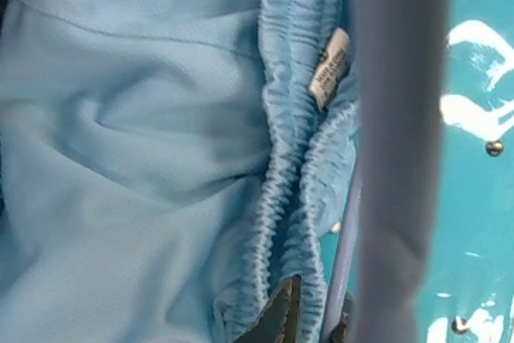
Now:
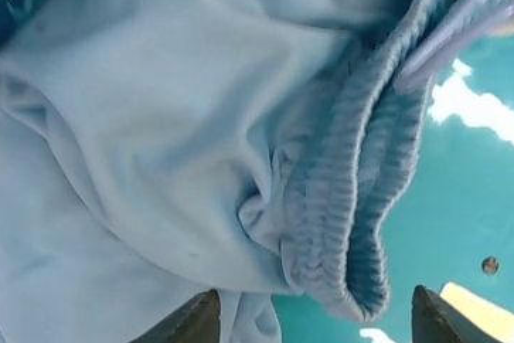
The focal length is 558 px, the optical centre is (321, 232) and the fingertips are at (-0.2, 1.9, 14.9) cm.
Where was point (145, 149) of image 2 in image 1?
out of view
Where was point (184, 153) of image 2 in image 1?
out of view
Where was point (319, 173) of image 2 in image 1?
[246, 322]
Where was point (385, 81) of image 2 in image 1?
[269, 231]
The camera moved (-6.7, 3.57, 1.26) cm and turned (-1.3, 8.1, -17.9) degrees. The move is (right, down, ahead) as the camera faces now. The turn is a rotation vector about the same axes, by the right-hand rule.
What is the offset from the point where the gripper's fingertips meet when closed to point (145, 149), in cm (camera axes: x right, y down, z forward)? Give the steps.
In image 1: out of view, so can't triangulate
Depth by eye ≈ 18.7 cm
Right of the camera = (x − centre x) × depth / focal length = (145 − 321) × 18.7 / 558 = -5.9 cm
Down from the camera = (y − centre y) × depth / focal length = (149 − 232) × 18.7 / 558 = -2.8 cm
From the fingertips = (right, down, depth) − fingertips = (-5.9, -2.8, 18.7) − (-0.2, 1.9, 14.9) = (-5.7, -4.7, 3.8) cm
Would the fingertips close on that exact spot? no
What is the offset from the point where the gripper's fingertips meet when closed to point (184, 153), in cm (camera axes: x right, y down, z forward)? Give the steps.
In image 1: out of view, so can't triangulate
Depth by eye ≈ 18.8 cm
Right of the camera = (x − centre x) × depth / focal length = (184 − 321) × 18.8 / 558 = -4.6 cm
Down from the camera = (y − centre y) × depth / focal length = (153 − 232) × 18.8 / 558 = -2.7 cm
From the fingertips = (right, down, depth) − fingertips = (-4.6, -2.7, 18.8) − (-0.2, 1.9, 14.9) = (-4.4, -4.6, 3.9) cm
Would the fingertips close on that exact spot? no
